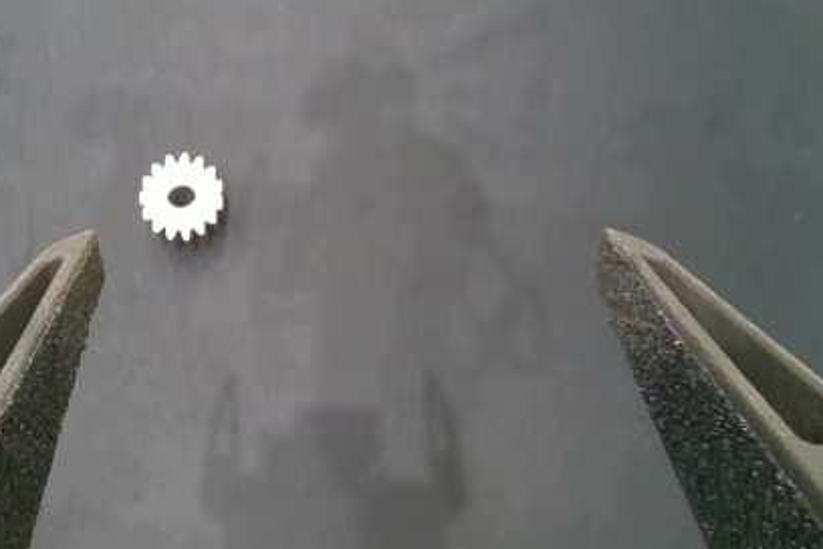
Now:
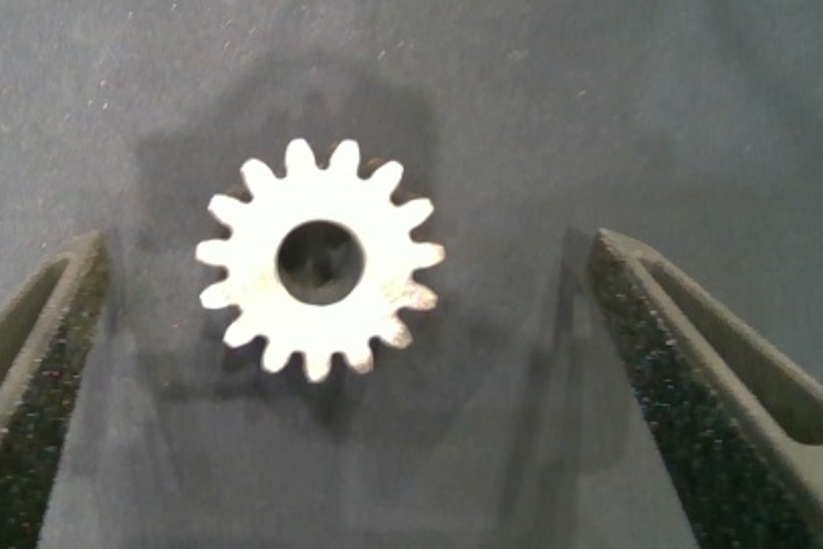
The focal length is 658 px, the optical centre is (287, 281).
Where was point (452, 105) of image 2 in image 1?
[236, 150]
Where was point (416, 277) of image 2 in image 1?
[234, 213]
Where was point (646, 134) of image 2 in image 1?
[309, 147]
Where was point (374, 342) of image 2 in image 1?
[222, 241]
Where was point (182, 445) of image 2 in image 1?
[151, 297]
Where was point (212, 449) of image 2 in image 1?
[164, 297]
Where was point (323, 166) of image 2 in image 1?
[193, 179]
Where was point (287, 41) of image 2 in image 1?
[173, 139]
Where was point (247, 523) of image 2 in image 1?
[182, 329]
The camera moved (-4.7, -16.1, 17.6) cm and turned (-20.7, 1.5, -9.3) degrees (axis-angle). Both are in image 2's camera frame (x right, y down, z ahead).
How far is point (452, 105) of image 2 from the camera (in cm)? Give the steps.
In image 1: (236, 150)
Lens distortion: small
Corrected for the turn = (236, 150) rotated by (20.7, -1.5, 9.3) degrees = (256, -139)
Disparity in y = -139 − 105 = -244 px
Pixels from centre = -139 − 281 = -420 px
Depth = (focal length × move down − pixels from centre × move ahead) / disparity = (658 × (-16.1) − (-420) × 17.6) / (-244) = (-10593.8 − (-7392)) / (-244) = -3201.8 / (-244) = 13.1 cm
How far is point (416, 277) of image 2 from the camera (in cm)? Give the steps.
In image 1: (234, 213)
Lens distortion: small
Corrected for the turn = (234, 213) rotated by (20.7, -1.5, 9.3) degrees = (243, -59)
Disparity in y = -59 − 277 = -336 px
Pixels from centre = -59 − 281 = -340 px
Depth = (focal length × move down − pixels from centre × move ahead) / disparity = (658 × (-16.1) − (-340) × 17.6) / (-336) = (-10593.8 − (-5984)) / (-336) = -4609.8 / (-336) = 13.7 cm
